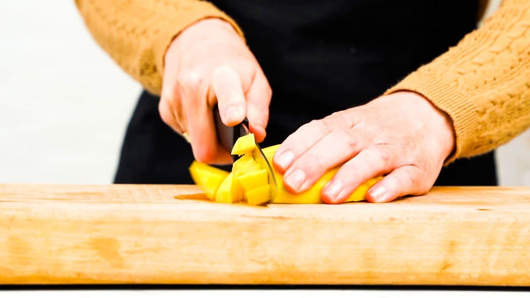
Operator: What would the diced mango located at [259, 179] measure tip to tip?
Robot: 13 centimeters
